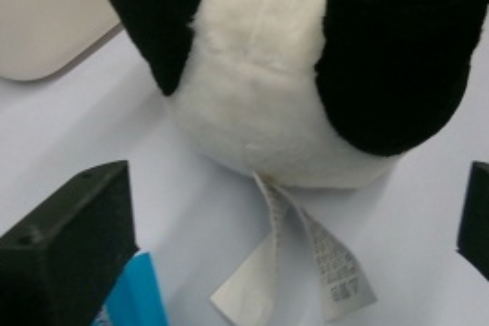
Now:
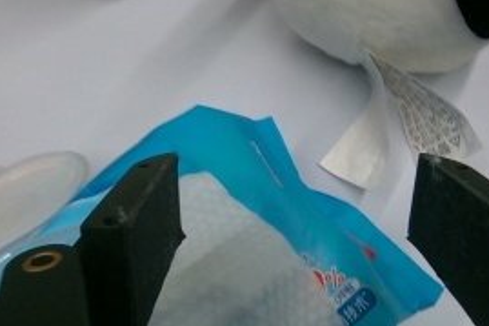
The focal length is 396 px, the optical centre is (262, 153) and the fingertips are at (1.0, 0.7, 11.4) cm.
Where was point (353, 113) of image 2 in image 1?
[254, 236]
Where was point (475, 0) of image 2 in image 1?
[354, 124]
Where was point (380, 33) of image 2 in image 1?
[263, 157]
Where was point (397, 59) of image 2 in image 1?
[293, 179]
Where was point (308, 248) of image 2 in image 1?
out of view
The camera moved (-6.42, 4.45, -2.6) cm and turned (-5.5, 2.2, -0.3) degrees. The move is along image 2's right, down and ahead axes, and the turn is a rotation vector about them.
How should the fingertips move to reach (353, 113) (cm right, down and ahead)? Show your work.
In image 1: (254, 236)
Lens distortion: small
Corrected for the turn = (254, 236) rotated by (5.5, -2.2, 0.3) degrees = (239, 197)
Parallax in x = 239 − 353 = -114 px
Pixels from centre = 239 − 262 = -23 px
Depth = (focal length × move right − pixels from centre × move ahead) / parallax = (396 × (-6.42) − (-23) × (-2.6)) / (-114) = (-2542.32 − 59.8) / (-114) = -2602.12 / (-114) = 22.8 cm
Right of the camera = (x − centre x) × depth / focal length = (353 − 262) × 22.8 / 396 = 5.2 cm
Down from the camera = (y − centre y) × depth / focal length = (113 − 153) × 22.8 / 396 = -2.3 cm
From the fingertips = (right, down, depth) − fingertips = (5.2, -2.3, 22.8) − (1.0, 0.7, 11.4) = (4.2, -3.0, 11.4) cm
Would the fingertips close on that exact spot? no
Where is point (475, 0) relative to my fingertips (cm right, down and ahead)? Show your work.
In image 1: (354, 124)
Lens distortion: small
Corrected for the turn = (354, 124) rotated by (5.5, -2.2, 0.3) degrees = (339, 86)
Parallax in x = 339 − 475 = -136 px
Pixels from centre = 339 − 262 = 77 px
Depth = (focal length × move right − pixels from centre × move ahead) / parallax = (396 × (-6.42) − 77 × (-2.6)) / (-136) = (-2542.32 − (-200.2)) / (-136) = -2342.12 / (-136) = 17.2 cm
Right of the camera ≈ 9.4 cm
Down from the camera ≈ -6.7 cm
From the fingertips = (right, down, depth) − fingertips = (9.4, -6.7, 17.2) − (1.0, 0.7, 11.4) = (8.4, -7.4, 5.8) cm
Would the fingertips close on that exact spot? no
